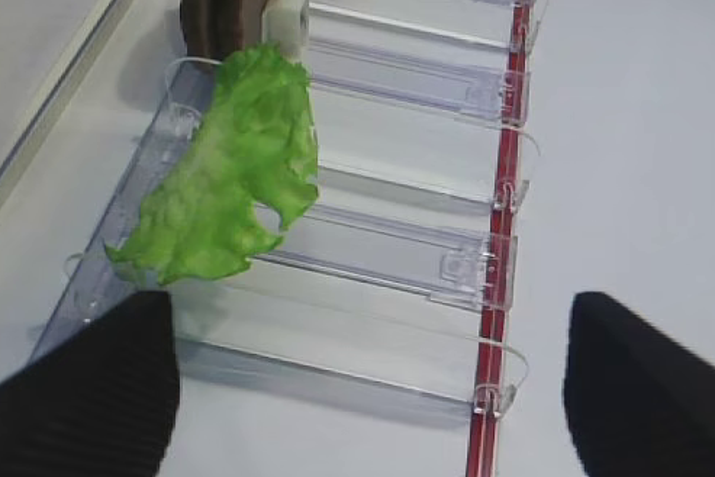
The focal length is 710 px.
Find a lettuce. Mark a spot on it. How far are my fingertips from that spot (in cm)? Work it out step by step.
Where the fingertips would meet: pixel (374, 326), depth ≈ 12.2 cm
Lettuce: pixel (251, 152), depth ≈ 26.6 cm
Ahead = object depth − fingertip depth = 26.6 − 12.2 = 14.4 cm
Right of the fingertips ≈ -4.7 cm
Down from the fingertips ≈ -3.6 cm
Total distance = √(ahead² + right² + down²) = √(14.4² + (-4.7)² + (-3.6)²) = 15.6 cm
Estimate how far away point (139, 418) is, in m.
0.10
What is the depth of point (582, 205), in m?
0.36
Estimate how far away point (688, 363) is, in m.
0.09
